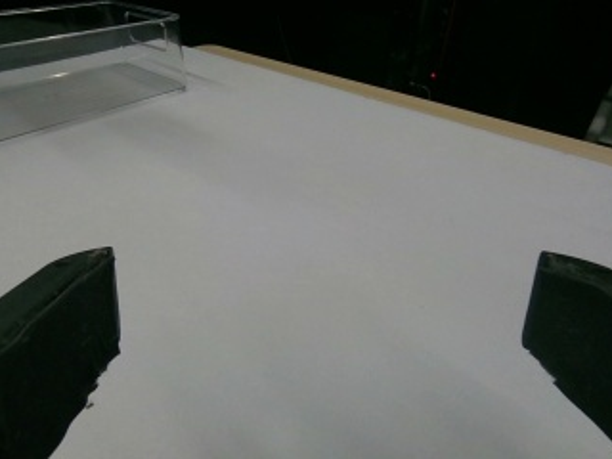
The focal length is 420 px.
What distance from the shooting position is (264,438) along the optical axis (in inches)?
6.28

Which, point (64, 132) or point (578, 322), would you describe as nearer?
point (578, 322)

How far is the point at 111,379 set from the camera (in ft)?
0.574

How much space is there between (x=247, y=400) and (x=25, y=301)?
127mm

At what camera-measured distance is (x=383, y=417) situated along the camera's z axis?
0.169 metres

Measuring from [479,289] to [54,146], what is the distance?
352 millimetres

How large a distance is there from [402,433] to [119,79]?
397 millimetres

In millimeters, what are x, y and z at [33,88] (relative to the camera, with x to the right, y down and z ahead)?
(-236, -122, 343)

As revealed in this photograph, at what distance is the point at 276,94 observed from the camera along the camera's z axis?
0.469 m

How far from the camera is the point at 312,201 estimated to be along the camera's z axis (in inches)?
11.57

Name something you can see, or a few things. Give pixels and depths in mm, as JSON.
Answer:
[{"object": "tray", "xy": [18, 71], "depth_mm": 324}]

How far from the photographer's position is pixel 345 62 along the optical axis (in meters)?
1.358

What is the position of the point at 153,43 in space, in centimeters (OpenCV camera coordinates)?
(-15.4, -18.9, 40.9)

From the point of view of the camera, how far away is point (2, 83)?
1.054 ft

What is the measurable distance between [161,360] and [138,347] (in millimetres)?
14

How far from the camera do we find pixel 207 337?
196 millimetres

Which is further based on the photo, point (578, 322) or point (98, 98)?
point (98, 98)

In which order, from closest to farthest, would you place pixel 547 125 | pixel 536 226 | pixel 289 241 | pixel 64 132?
pixel 289 241, pixel 536 226, pixel 64 132, pixel 547 125
